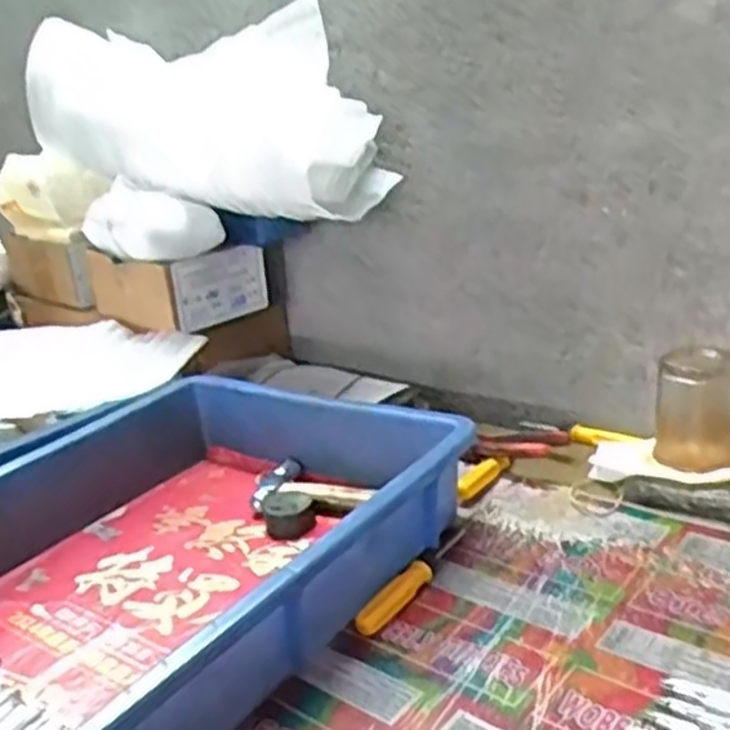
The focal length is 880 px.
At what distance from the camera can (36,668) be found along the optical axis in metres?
0.528

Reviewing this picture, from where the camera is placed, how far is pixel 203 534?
0.653 metres

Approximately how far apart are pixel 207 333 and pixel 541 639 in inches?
17.97

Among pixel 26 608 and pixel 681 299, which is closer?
pixel 26 608

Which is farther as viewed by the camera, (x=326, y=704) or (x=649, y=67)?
(x=649, y=67)

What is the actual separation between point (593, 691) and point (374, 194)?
45.6cm

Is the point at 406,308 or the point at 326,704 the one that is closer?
the point at 326,704

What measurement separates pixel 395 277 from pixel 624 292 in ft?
0.771

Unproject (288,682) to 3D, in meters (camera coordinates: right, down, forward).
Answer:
(-0.043, 0.179, 0.491)

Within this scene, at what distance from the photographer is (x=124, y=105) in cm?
84.0

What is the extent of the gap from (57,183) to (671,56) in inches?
24.21

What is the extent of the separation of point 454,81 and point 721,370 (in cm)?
31.0

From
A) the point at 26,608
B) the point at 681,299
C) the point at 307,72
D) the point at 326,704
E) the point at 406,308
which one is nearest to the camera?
the point at 326,704

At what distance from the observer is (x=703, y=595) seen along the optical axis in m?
0.536

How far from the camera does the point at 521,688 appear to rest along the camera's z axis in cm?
47.7

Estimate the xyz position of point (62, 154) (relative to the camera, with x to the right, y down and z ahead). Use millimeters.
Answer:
(-312, -217, 918)

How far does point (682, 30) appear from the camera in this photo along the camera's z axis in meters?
0.604

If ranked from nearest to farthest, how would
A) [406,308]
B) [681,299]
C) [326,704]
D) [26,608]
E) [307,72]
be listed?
[326,704]
[26,608]
[681,299]
[307,72]
[406,308]

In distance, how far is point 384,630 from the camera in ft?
1.750

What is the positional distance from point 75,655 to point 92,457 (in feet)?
0.610

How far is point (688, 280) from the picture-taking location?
0.655m

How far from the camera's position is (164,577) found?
2.002ft

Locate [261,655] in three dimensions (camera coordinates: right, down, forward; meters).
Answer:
(-0.054, 0.152, 0.455)
